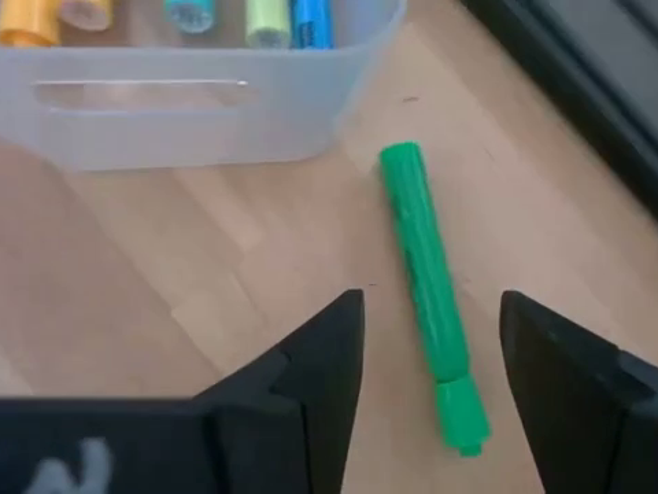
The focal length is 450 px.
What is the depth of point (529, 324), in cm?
8.8
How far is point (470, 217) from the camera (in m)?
0.199
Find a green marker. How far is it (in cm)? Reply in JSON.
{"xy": [459, 404], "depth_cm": 16.4}
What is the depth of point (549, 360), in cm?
8.0
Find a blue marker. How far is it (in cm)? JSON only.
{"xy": [310, 39], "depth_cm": 18.1}
